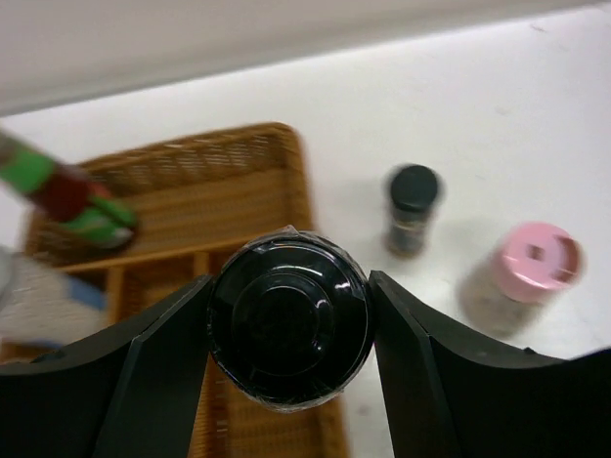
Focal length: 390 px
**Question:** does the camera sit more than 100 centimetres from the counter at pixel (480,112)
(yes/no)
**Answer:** no

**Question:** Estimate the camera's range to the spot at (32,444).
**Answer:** 5.4 centimetres

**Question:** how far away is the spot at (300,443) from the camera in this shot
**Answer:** 30.8 centimetres

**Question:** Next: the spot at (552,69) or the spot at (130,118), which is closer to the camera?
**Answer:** the spot at (552,69)

